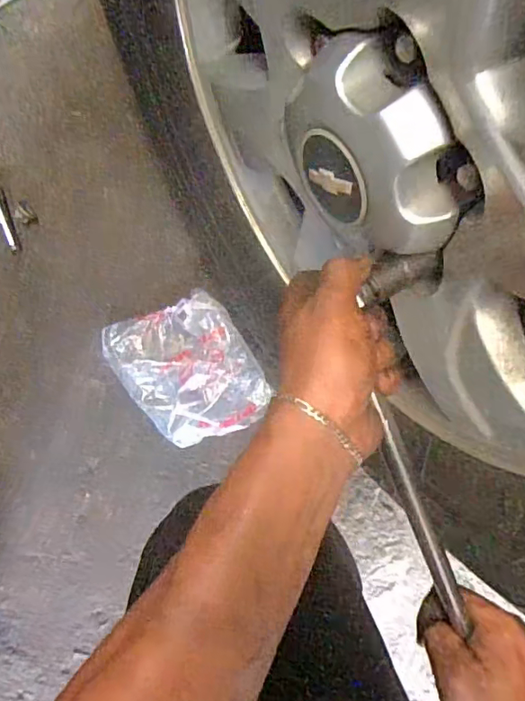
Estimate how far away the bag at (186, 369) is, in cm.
64.3
